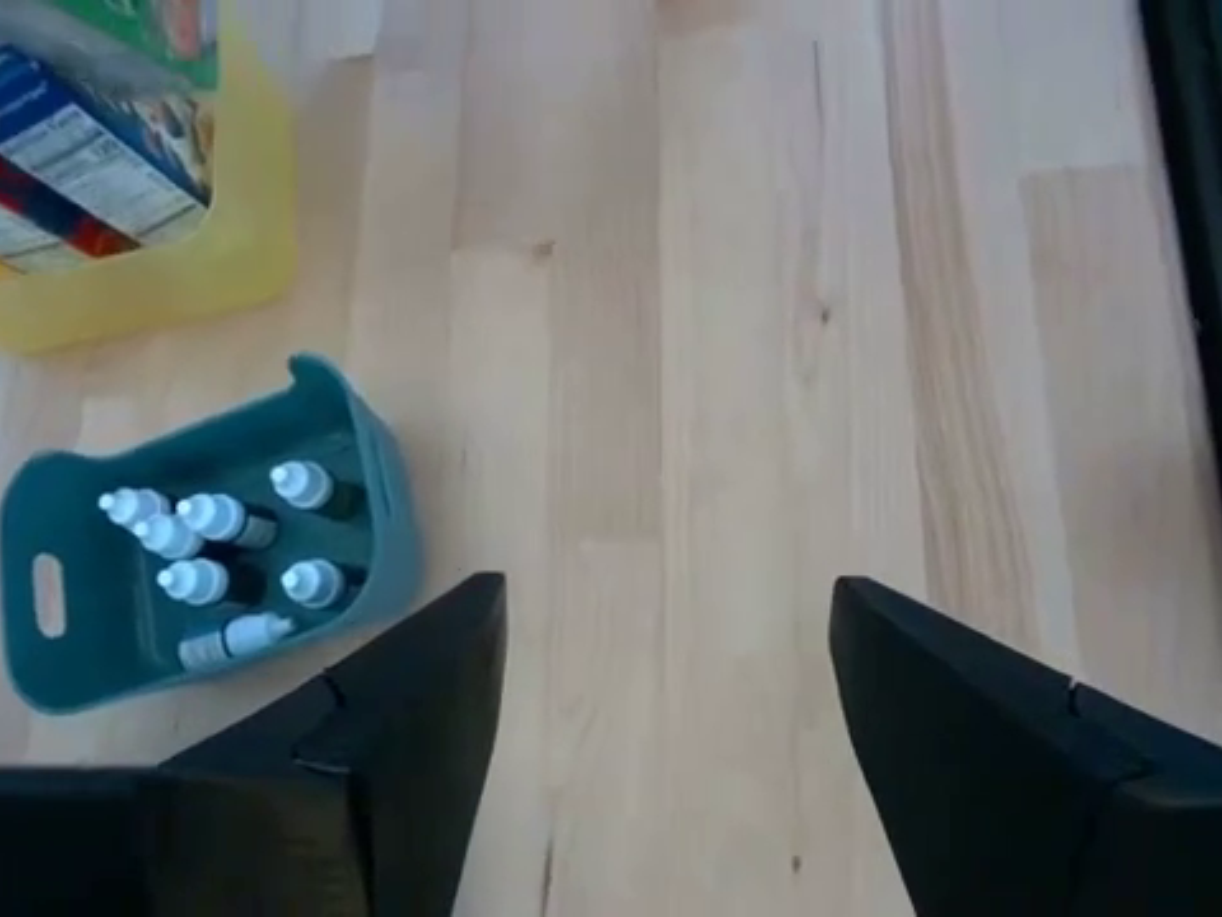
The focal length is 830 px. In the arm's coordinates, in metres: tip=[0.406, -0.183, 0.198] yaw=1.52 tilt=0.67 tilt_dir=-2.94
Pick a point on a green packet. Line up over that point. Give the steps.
Green packet: pixel (133, 47)
Spot straight below the gripper: (731, 681)
Gap right in the image: about -0.210 m
Gap up in the image: about 0.235 m
Image right, in the arm's axes = (cos(yaw), sin(yaw)) = (cos(1.52), sin(1.52)) = (0.051, 0.999)
Image up, in the arm's axes = (-sin(yaw), cos(yaw)) = (-0.999, 0.051)
Move = gap right * image right + gap up * image up = -0.210 * (0.051, 0.999) + 0.235 * (-0.999, 0.051) = (-0.245, -0.198) m
Goal = tip + move = (0.406, -0.183) + (-0.245, -0.198) = (0.161, -0.381) m
Length of the move = sqrt((-0.245)^2 + (-0.198)^2) = 0.315 m
Lined up to begin with (within 0.02 m)? 0.315 >= 0.02, so no
